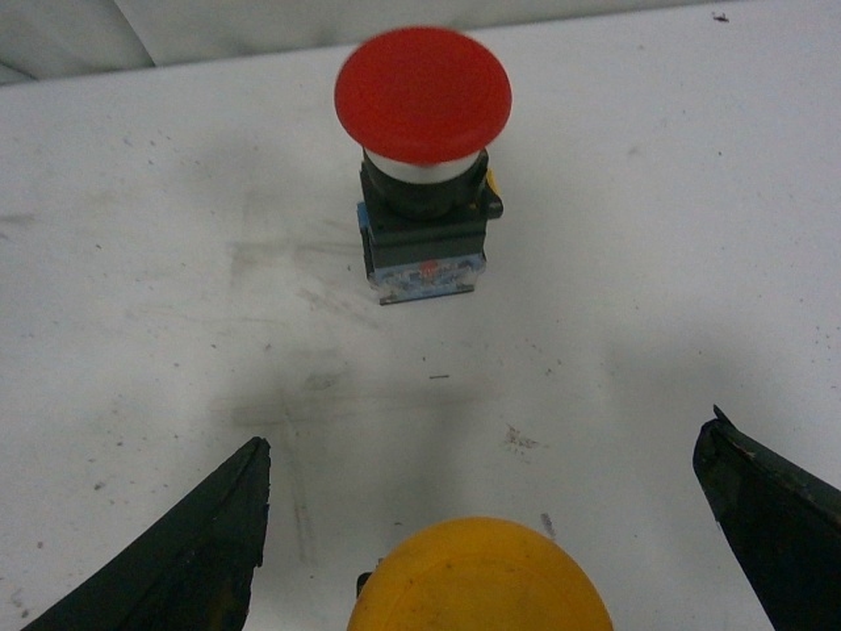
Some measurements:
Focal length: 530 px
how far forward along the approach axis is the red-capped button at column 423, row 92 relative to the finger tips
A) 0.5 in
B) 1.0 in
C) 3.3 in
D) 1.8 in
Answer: D) 1.8 in
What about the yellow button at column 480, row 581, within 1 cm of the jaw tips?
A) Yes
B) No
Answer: B) No
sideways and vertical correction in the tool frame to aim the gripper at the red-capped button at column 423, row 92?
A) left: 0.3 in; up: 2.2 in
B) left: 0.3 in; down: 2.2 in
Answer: A) left: 0.3 in; up: 2.2 in
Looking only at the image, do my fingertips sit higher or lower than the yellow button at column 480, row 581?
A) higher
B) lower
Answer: A) higher
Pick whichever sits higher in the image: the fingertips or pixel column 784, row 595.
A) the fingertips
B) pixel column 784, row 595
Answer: A) the fingertips
